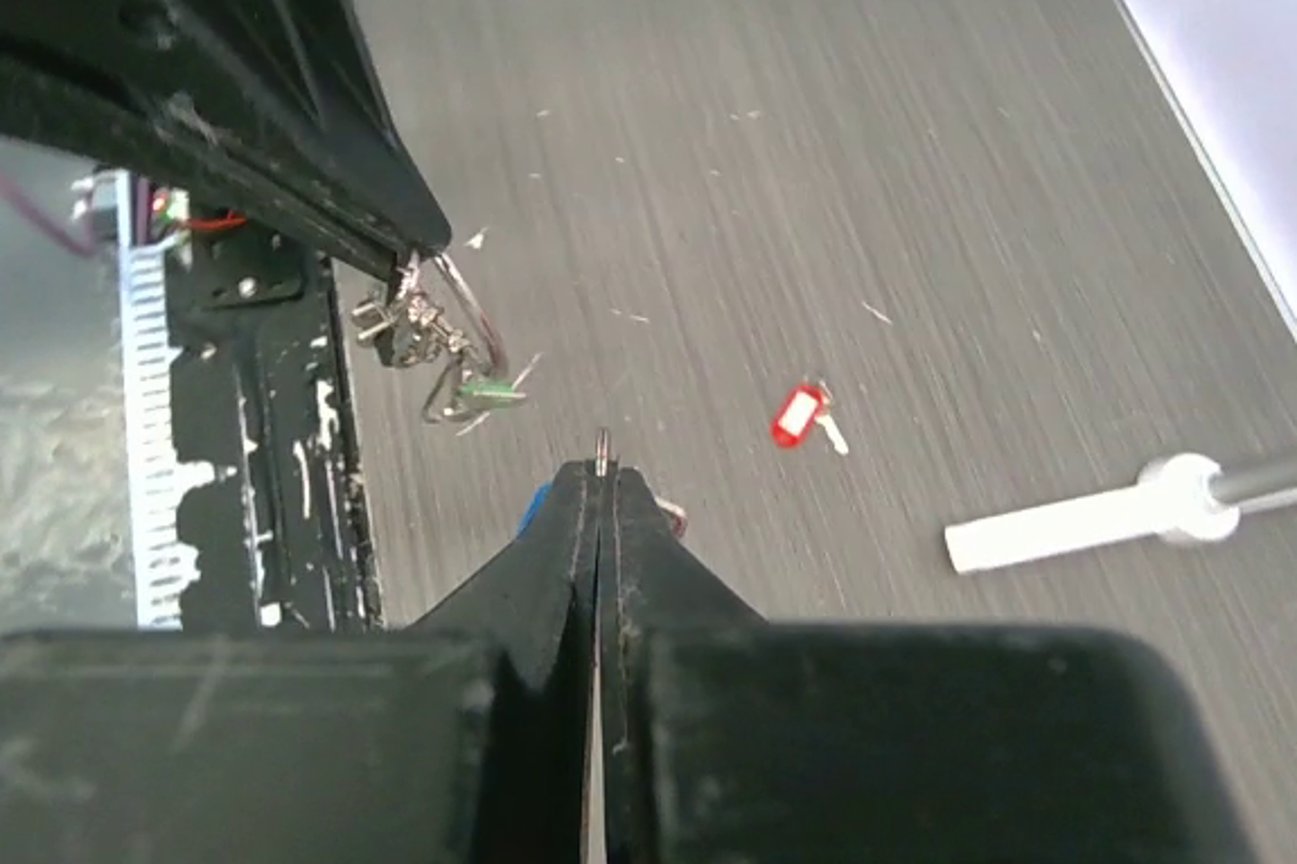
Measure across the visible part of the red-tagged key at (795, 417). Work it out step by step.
Actual size: about 5.2 cm
Endpoints: (776, 443), (820, 385)
Size in pixels = sqrt((820 - 776)^2 + (443 - 385)^2) = 73 px
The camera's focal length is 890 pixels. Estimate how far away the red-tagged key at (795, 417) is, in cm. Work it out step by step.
Distance from the camera = focal length * actual size / size in pixels = 890 * 5.2 / 73 = 63.4 cm
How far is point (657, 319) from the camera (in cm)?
62.3
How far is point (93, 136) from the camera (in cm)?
15.5
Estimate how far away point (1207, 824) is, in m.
0.03
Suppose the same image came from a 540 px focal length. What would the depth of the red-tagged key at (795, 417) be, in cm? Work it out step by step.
Distance from the camera = focal length * actual size / size in pixels = 540 * 5.2 / 73 = 38.5 cm
